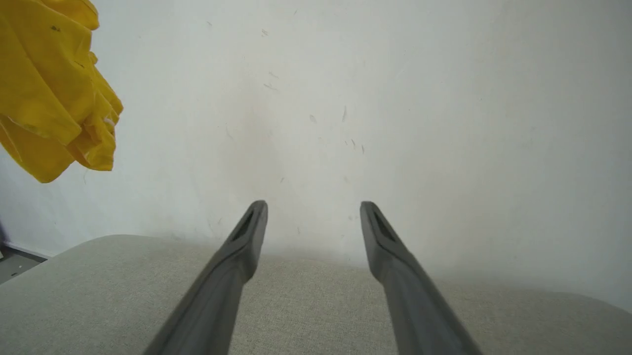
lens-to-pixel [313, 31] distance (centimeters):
41.9
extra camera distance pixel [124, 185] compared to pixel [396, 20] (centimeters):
35.1
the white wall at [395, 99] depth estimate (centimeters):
41.1
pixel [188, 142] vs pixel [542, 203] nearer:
pixel [542, 203]
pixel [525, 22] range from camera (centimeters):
32.2
